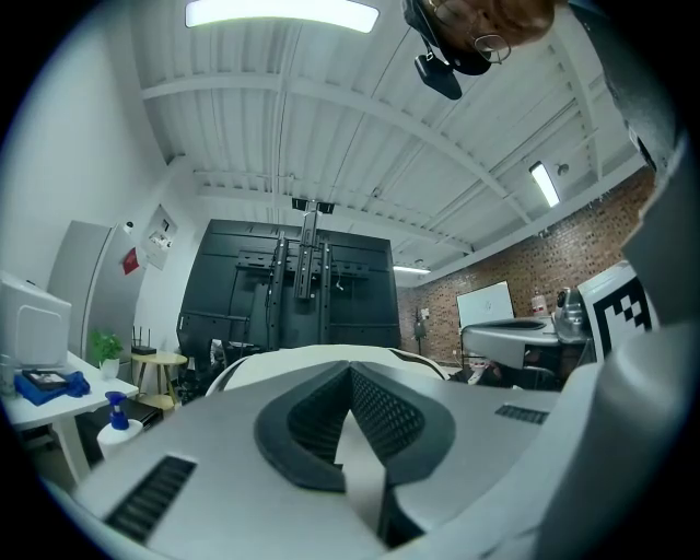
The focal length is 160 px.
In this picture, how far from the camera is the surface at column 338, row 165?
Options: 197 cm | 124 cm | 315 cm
197 cm
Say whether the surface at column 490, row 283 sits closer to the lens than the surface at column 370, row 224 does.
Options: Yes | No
No
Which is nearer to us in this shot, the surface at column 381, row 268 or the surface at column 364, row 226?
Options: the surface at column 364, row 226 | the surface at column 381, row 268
the surface at column 381, row 268
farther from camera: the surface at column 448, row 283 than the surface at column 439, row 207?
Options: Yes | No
Yes
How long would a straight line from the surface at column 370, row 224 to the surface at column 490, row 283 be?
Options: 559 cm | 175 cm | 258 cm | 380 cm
380 cm
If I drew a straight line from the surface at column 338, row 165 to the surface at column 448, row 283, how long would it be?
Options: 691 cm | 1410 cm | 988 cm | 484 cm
484 cm
